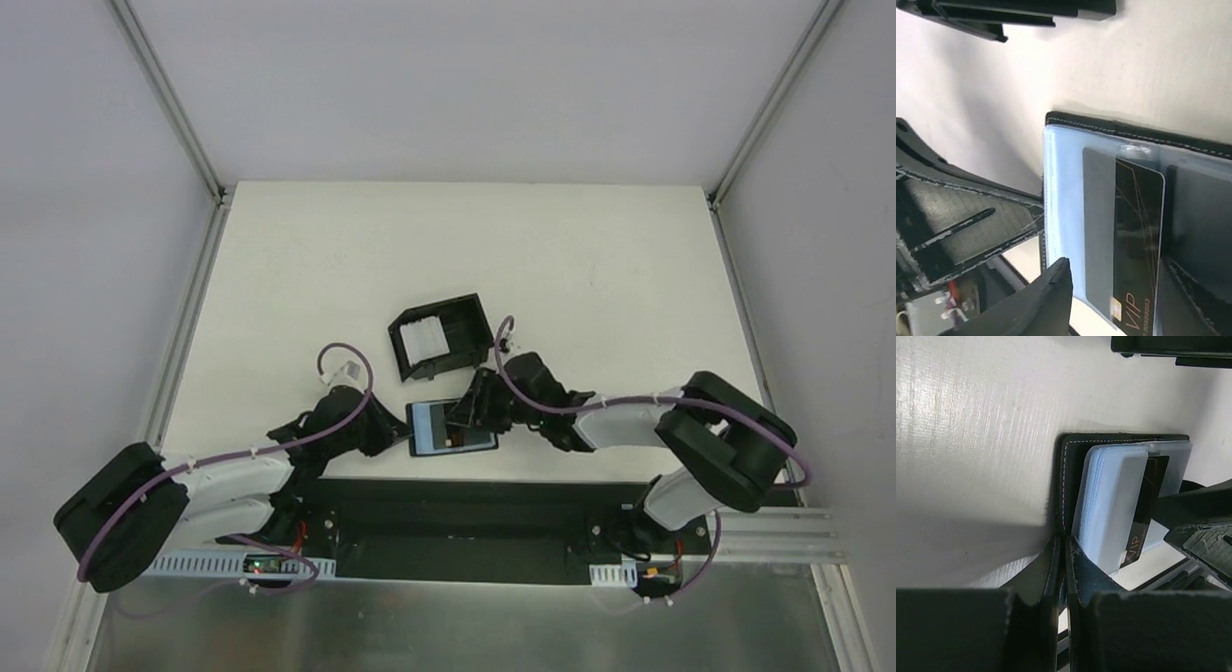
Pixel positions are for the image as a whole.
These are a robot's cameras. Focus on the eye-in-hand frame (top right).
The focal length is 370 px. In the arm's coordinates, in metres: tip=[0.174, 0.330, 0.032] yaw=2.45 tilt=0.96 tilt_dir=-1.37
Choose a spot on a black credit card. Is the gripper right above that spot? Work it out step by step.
Black credit card: at (1138, 227)
Spot straight below the gripper: (1142, 251)
Error right in the image ≈ -0.003 m
Error up in the image ≈ 0.010 m
Image right, in the arm's axes = (cos(yaw), sin(yaw)) = (cos(2.45), sin(2.45)) = (-0.770, 0.638)
Image up, in the arm's axes = (-sin(yaw), cos(yaw)) = (-0.638, -0.770)
Move = error right × image right + error up × image up = -0.003 × (-0.770, 0.638) + 0.010 × (-0.638, -0.770) = (-0.004, -0.010) m
Goal = tip + move = (0.174, 0.330) + (-0.004, -0.010) = (0.170, 0.320) m
Distance to move = √((-0.004)² + (-0.010)²) = 0.011 m
Lined up (within 0.02 m)? 0.011 < 0.02, so yes
